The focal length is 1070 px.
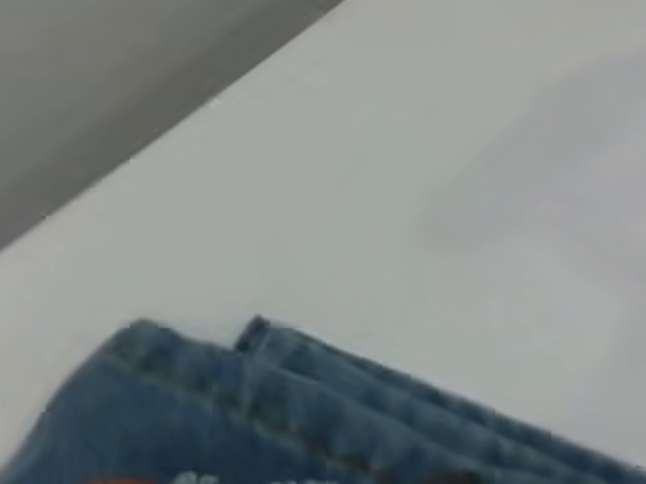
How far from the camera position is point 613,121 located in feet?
1.137

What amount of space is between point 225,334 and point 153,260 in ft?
0.125

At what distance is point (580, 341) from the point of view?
298mm

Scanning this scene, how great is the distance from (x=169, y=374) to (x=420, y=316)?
0.241ft

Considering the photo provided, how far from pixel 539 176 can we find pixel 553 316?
0.172 ft

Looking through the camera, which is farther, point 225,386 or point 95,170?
point 95,170

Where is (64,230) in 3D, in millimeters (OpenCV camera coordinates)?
(-82, -3, 344)

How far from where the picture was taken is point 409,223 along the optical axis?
33.0 cm

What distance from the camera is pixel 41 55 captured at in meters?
0.377

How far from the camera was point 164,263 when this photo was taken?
33.1 cm

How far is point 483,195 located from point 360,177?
0.039 meters

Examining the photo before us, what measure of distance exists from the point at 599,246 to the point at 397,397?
3.13 inches

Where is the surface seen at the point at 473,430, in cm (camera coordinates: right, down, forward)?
(3.9, 5.0, 27.9)

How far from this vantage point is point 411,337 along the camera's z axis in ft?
0.999

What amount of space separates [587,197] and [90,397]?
159mm

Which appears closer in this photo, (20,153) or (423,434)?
(423,434)

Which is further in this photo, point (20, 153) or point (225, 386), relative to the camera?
point (20, 153)

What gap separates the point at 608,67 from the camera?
0.362 metres

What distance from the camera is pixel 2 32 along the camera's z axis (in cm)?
36.1

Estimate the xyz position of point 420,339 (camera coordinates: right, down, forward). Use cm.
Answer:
(2.8, 2.8, 30.4)

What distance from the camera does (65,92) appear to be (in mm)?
391
